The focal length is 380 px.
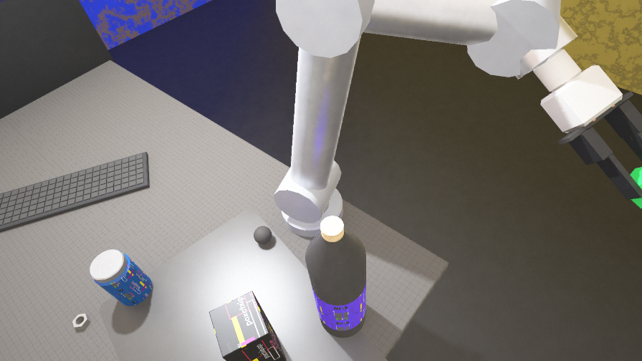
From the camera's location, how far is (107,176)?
0.991 m

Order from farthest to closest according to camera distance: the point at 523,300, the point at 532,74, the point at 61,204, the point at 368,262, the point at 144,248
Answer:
the point at 532,74 → the point at 523,300 → the point at 61,204 → the point at 144,248 → the point at 368,262

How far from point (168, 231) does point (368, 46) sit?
2249 mm

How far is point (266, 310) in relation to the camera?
2.421 ft

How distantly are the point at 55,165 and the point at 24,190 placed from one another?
0.104 metres

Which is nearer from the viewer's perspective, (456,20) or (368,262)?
(456,20)

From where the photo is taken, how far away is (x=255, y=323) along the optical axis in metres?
0.526

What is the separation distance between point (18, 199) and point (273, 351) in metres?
0.838

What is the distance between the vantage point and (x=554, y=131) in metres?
2.020

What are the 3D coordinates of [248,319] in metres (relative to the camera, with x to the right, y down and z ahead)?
(-0.102, 0.197, 0.531)

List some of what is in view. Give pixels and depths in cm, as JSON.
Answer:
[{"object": "nut", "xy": [79, 319], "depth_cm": 75.4}, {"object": "keyboard", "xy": [73, 191], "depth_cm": 96.7}, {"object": "jar", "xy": [120, 277], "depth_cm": 69.5}, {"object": "bottle", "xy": [338, 278], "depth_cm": 51.1}]

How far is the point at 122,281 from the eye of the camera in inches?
27.53

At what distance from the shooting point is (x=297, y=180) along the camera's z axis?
736mm

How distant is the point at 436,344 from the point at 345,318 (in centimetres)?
94.4

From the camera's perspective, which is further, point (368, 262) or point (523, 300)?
point (523, 300)

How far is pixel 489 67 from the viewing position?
522mm

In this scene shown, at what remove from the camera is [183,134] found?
43.27 inches

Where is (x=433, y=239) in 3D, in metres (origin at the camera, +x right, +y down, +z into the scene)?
(0.498, 0.263, 1.668)
